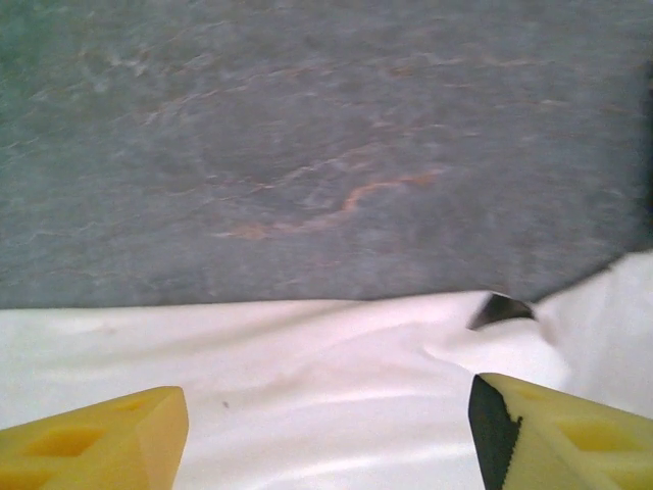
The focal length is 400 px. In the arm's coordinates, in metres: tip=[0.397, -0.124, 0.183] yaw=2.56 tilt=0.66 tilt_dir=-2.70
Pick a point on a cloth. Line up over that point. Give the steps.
Cloth: pixel (318, 395)
Going straight down, the gripper lands at: (228, 329)
Offset right in the image ≈ 0.057 m
Offset up in the image ≈ -0.044 m
Image right, in the arm's axes = (cos(yaw), sin(yaw)) = (cos(2.56), sin(2.56)) = (-0.836, 0.549)
Image up, in the arm's axes = (-sin(yaw), cos(yaw)) = (-0.549, -0.836)
Move = offset right × image right + offset up × image up = 0.057 × (-0.836, 0.549) + (-0.044) × (-0.549, -0.836) = (-0.023, 0.068) m
Target = tip + move = (0.397, -0.124) + (-0.023, 0.068) = (0.374, -0.056) m
Distance to move = √((-0.023)² + 0.068²) = 0.072 m
Lined up already (within 0.02 m)? 0.072 ≥ 0.02, so no
